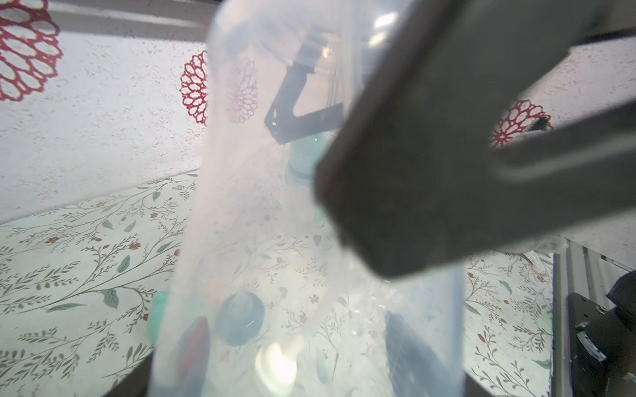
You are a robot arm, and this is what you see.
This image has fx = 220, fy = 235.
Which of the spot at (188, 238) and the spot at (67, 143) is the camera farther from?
the spot at (67, 143)
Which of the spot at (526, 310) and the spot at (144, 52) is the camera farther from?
the spot at (144, 52)
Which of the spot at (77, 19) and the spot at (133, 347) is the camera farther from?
the spot at (77, 19)
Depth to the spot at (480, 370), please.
around 11.3 in
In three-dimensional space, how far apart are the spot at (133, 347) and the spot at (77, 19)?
around 18.4 in
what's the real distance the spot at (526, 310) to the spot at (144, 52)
around 31.4 in
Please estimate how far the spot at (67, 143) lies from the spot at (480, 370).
around 29.0 in
